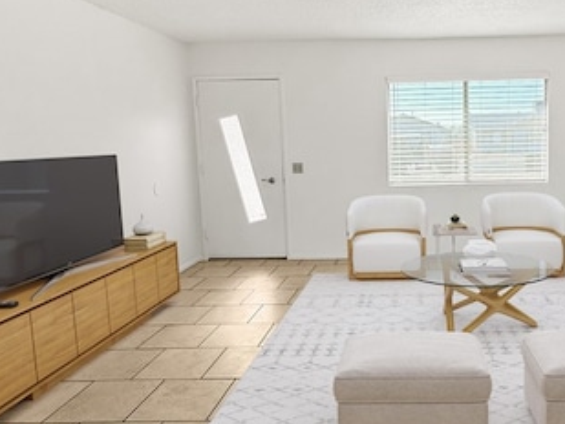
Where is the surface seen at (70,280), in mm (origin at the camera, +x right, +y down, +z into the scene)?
(-1354, 448, 4078)

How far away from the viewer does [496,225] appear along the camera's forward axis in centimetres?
563

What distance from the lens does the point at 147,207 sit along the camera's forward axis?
583 cm

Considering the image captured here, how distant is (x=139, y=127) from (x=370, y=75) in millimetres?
2621

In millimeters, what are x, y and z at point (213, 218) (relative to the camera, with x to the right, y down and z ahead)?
(-796, 68, 7232)

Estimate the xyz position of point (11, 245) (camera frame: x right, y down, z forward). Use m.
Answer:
(-1.54, 0.19, 3.69)

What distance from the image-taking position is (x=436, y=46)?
6231mm

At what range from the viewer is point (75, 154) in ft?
15.6

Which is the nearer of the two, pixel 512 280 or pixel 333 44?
pixel 512 280

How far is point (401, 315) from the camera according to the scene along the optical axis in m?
4.52

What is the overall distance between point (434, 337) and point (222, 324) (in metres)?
2.32

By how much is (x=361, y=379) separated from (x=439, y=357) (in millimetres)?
379

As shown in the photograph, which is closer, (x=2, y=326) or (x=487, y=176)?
(x=2, y=326)

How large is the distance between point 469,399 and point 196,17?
4380mm

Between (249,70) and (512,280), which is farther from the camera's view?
(249,70)

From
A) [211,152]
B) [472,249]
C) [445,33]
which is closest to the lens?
[472,249]

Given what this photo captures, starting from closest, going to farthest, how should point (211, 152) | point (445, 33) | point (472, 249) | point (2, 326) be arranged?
point (2, 326)
point (472, 249)
point (445, 33)
point (211, 152)

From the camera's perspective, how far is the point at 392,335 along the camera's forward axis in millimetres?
2829

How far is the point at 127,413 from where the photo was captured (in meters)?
3.31

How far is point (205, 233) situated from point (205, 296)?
6.01ft

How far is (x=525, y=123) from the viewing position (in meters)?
6.16

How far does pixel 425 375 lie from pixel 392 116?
179 inches

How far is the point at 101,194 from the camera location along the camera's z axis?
4.55 m
